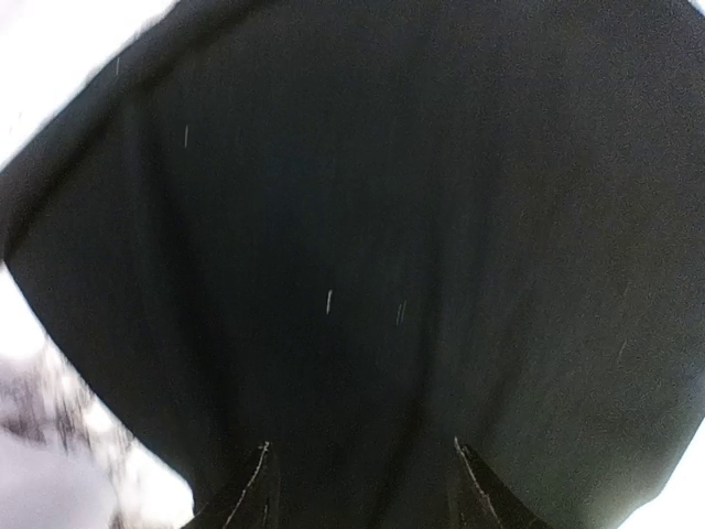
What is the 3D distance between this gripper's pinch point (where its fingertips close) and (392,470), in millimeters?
80

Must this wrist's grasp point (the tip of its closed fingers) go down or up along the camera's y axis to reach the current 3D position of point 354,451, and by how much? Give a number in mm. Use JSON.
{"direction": "down", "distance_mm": 31}

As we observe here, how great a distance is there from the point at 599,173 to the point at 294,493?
9.23 inches

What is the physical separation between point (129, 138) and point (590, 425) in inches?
11.81

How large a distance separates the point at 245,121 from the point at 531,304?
0.170 m

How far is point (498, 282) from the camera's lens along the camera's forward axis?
6.63 inches

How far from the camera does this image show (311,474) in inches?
6.26

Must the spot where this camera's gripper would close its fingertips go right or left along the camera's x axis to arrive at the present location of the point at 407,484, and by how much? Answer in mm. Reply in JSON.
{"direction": "right", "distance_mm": 22}

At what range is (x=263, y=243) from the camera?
168 millimetres

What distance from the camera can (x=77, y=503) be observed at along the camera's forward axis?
0.153 meters

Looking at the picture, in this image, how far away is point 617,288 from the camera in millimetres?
169

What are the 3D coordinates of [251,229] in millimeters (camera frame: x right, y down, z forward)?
(-51, -20, 169)

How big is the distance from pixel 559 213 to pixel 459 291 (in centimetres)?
6.9

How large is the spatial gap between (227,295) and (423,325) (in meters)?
0.091

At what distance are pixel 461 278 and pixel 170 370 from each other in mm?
147

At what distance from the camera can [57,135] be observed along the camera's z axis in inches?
6.81

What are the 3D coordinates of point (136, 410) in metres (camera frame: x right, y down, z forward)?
(-0.116, 0.072, 0.160)

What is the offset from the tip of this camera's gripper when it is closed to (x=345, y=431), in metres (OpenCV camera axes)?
(-0.008, 0.020, 0.068)

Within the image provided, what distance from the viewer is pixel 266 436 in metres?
0.160

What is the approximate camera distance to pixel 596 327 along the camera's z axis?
0.167m

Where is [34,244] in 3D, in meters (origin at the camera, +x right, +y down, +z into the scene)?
(-0.198, -0.017, 0.166)

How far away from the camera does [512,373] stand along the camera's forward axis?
6.49 inches
